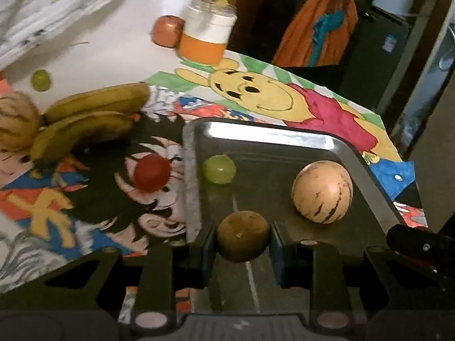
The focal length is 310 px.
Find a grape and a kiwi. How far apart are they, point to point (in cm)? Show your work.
Grape: at (219, 169), depth ≈ 26.3 cm
Kiwi: at (242, 234), depth ≈ 13.5 cm
Difference in the image plane ≈ 3.0 cm
Depth difference = 26.3 − 13.5 = 12.8 cm
Distance = √(difference in the image plane² + depth difference²) = √(3.0² + 12.8²) = 13.1 cm
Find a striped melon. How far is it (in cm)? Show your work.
Position in the image: (321, 194)
Opposite edges: (309, 219), (337, 163)
Apparent size = √((337 − 309)² + (219 − 163)²) = 63 px
Real size ≈ 5.2 cm
Depth = focal length × real size ÷ apparent size = 310 × 5.2 ÷ 63 = 25.6 cm
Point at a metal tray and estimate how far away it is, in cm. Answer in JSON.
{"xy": [268, 154], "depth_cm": 33.2}
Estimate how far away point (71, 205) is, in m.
0.20
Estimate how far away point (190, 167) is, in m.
0.26
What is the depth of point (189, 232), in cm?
20.4
